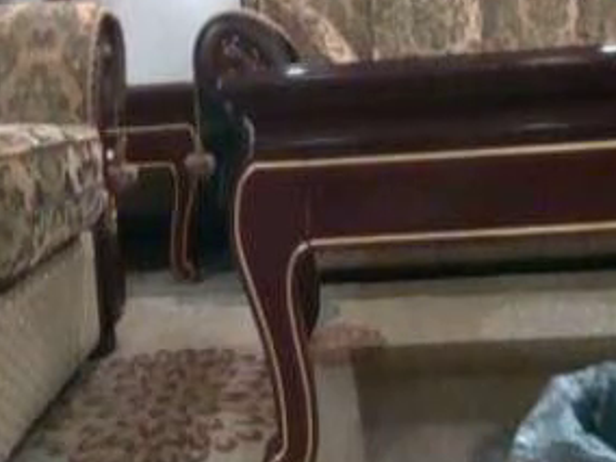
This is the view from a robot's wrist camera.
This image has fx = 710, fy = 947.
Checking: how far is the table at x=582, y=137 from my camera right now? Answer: Close to 1.03 m.
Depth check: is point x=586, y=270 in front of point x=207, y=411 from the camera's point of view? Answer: No.
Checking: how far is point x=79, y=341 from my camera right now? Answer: Estimated at 1.50 m.
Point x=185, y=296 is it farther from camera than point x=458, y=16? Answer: No.
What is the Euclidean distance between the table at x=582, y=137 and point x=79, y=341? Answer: About 1.04 m.
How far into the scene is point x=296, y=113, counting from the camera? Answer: That's 1.02 m.
